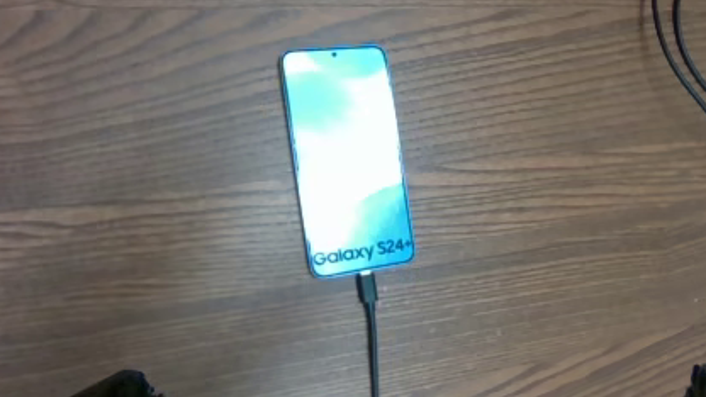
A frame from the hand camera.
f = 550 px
Need depth of the phone at pixel (338,82) from the camera.
A. 38.5 centimetres
B. 65.5 centimetres
C. 22.6 centimetres
A
The phone at pixel (338,82) length?
A. 8.0 centimetres
B. 15.6 centimetres
C. 4.1 centimetres
B
With the gripper opened to 5 centimetres, will the phone at pixel (338,82) fit between the fingers?
A. No
B. Yes
A
